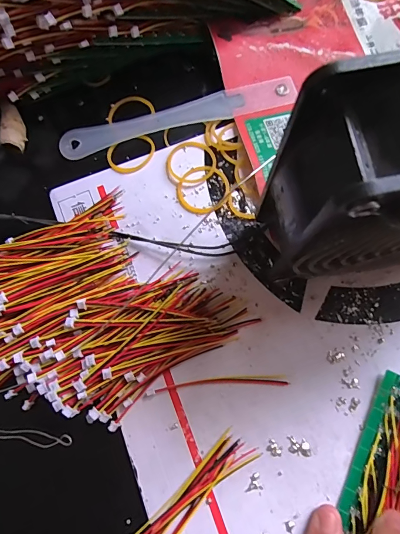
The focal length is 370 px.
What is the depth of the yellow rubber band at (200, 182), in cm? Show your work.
Edge pixels: (175, 190), (229, 190)
Physical span ≈ 3.3 cm
Span in pixels = 229 - 175 = 54 px
Distance = focal length × physical span / span in pixels = 370 × 3.3 / 54 = 22.6 cm
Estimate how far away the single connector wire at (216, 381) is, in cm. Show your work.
Edge pixels: (147, 391), (285, 379)
Physical span ≈ 7.2 cm
Span in pixels = √((285 - 147)² + (391 - 379)²) = 139 px
Distance = focal length × physical span / span in pixels = 370 × 7.2 / 139 = 19.2 cm
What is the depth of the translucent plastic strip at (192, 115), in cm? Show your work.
Edge pixels: (59, 149), (294, 86)
Physical span ≈ 15.7 cm
Span in pixels = √((294 - 59)² + (149 - 86)²) = 243 px
Distance = focal length × physical span / span in pixels = 370 × 15.7 / 243 = 23.9 cm
